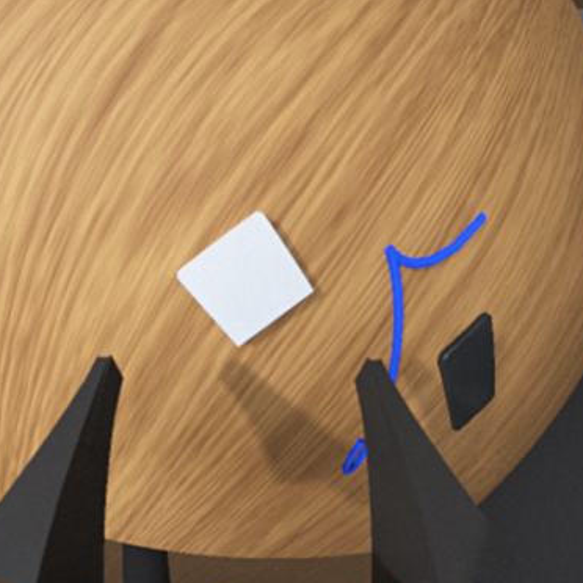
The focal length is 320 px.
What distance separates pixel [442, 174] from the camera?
7.3 inches
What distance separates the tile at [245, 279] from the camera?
6.0 inches
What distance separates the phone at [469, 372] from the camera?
10.3 inches
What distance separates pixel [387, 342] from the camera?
8.5 inches
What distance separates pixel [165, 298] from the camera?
6.0 inches
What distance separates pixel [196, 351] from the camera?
6.6 inches
